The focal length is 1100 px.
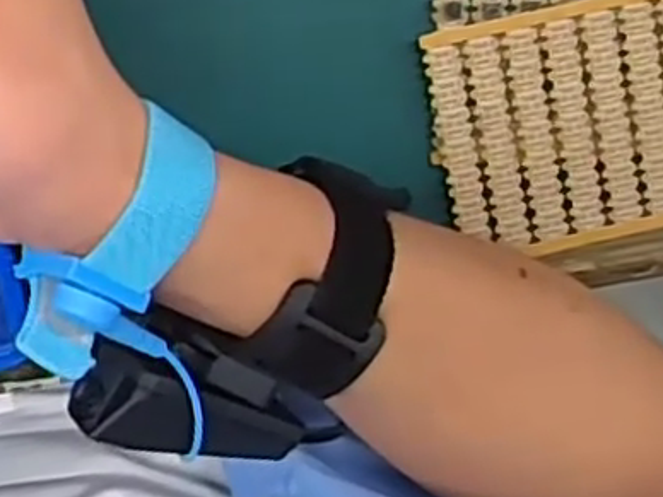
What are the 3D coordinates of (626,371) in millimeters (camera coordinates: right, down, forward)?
(89, 37, 342)

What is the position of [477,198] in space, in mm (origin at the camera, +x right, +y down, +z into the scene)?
(52, -18, 395)

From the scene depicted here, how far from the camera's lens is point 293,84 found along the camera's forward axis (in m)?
0.403

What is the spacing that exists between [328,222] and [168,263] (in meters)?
0.048

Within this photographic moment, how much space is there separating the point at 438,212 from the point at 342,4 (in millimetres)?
82

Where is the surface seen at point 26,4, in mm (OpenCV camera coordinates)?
(-67, -54, 235)

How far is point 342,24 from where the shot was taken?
389mm

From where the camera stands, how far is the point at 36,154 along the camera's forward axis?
0.779ft

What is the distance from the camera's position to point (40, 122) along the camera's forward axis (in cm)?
23.4

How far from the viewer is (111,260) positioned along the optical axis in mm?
265

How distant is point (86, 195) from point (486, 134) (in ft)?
0.585

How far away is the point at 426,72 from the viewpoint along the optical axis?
1.250ft

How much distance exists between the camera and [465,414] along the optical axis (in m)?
0.327

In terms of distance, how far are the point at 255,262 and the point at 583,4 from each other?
0.172 m

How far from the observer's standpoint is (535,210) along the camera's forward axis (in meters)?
0.400

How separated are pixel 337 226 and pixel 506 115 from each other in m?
0.116

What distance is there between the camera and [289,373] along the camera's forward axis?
303mm
